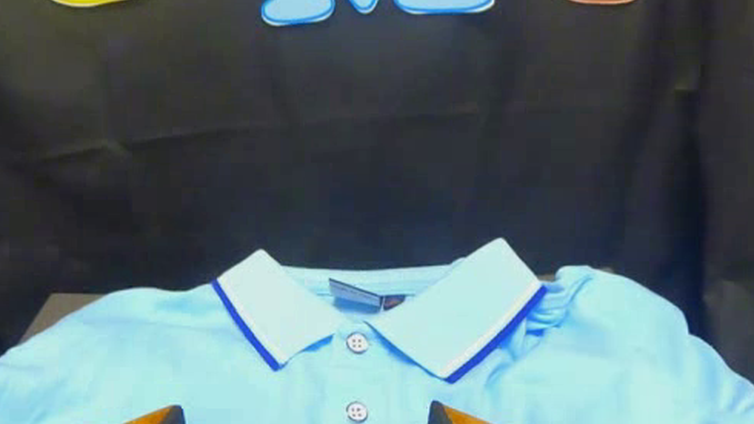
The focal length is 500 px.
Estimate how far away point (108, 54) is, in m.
0.748
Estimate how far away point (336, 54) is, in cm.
74.5
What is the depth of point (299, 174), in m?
0.846
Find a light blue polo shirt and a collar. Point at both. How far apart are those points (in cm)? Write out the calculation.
Light blue polo shirt: at (286, 355), depth ≈ 22.9 cm
Collar: at (471, 297), depth ≈ 23.3 cm
Gap across the image ≈ 9.4 cm
Depth gap = 23.3 - 22.9 = 0.4 cm
Total distance = sqrt(gap across the image^2 + depth gap^2) = sqrt(9.4^2 + 0.4^2) = 9.4 cm
